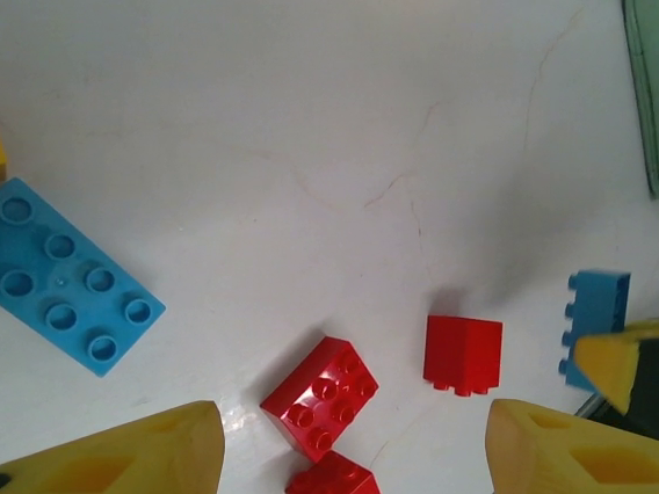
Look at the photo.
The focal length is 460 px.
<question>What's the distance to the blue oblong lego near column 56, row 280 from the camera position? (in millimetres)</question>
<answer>148 millimetres</answer>
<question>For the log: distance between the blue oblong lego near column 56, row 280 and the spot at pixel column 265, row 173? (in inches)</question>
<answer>4 inches</answer>
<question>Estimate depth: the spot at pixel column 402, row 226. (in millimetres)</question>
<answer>263 millimetres</answer>
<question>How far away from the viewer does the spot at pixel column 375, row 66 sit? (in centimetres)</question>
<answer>25 centimetres</answer>
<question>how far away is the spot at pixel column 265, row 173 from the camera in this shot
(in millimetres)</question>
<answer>214 millimetres</answer>
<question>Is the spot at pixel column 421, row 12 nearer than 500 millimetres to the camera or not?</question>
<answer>Yes</answer>
